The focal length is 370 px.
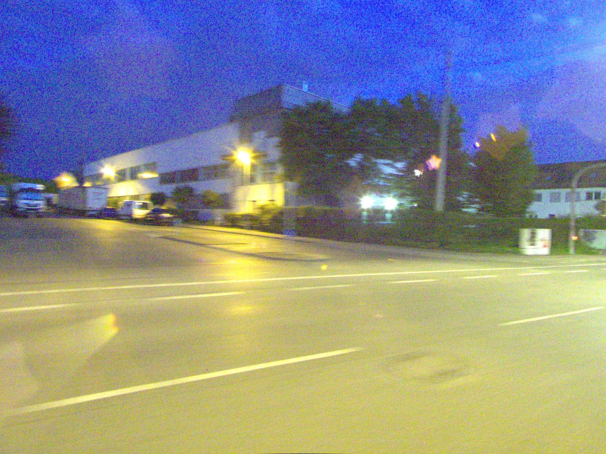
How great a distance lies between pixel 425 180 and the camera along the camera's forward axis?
2734 centimetres

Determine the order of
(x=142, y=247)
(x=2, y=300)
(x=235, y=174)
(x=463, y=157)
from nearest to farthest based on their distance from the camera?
(x=2, y=300) < (x=142, y=247) < (x=463, y=157) < (x=235, y=174)

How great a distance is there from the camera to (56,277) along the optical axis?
8.71 metres

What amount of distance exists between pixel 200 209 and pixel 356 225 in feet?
79.1

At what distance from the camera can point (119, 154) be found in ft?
197

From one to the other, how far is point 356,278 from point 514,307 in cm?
399

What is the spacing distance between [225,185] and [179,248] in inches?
940

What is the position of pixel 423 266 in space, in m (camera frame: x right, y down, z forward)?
(4.60, 1.44, 14.24)

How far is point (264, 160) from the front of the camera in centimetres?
3466

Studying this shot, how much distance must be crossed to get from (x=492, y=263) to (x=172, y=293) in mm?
14342

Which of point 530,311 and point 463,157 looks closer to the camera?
point 530,311

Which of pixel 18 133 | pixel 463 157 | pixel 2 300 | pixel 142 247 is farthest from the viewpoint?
pixel 463 157

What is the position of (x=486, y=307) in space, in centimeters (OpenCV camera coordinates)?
(354, 150, 718)

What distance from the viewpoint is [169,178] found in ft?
158

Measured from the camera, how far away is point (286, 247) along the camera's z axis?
19595 millimetres

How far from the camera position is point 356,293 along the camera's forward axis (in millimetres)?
8184

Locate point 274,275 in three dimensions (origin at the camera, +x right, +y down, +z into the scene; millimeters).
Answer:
(-788, 1298, 10247)

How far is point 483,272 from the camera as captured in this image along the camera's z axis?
1304cm

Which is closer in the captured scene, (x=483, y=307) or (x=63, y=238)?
(x=483, y=307)

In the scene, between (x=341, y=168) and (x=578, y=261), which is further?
(x=341, y=168)

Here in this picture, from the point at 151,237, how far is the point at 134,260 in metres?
10.2

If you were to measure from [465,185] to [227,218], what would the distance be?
21329 mm

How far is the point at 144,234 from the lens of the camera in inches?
908
